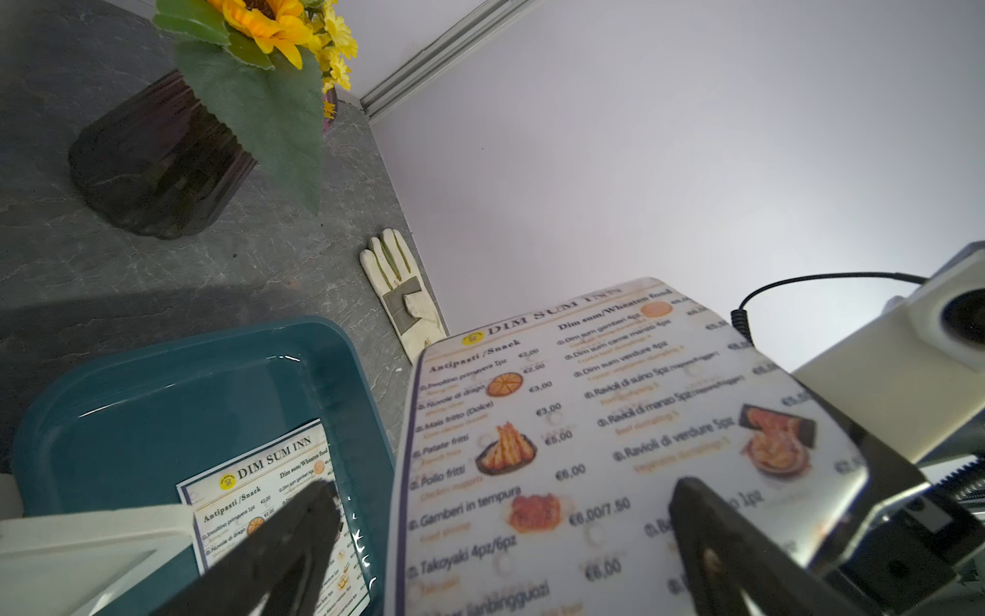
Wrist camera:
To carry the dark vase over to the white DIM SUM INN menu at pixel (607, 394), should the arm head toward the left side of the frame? no
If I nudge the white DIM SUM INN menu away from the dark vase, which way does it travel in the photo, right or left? right
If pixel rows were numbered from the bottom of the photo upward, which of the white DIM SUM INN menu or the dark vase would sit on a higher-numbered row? the dark vase
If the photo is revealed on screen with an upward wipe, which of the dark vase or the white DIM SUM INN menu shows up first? the white DIM SUM INN menu
